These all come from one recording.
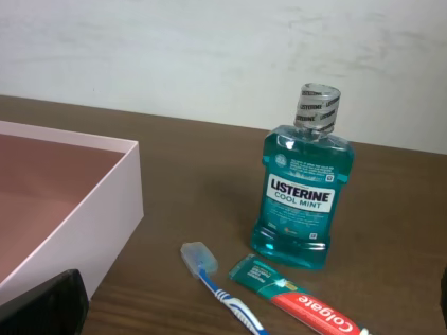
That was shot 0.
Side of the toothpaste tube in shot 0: right.
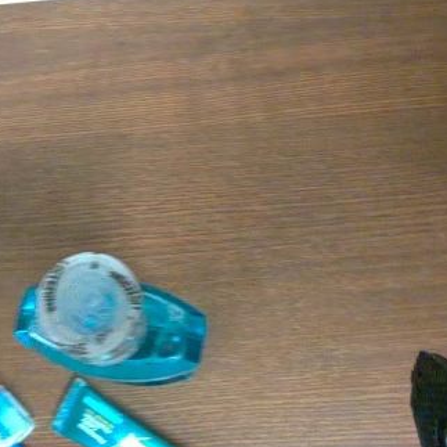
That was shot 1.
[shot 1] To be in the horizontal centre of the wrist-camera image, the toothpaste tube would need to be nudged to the right.
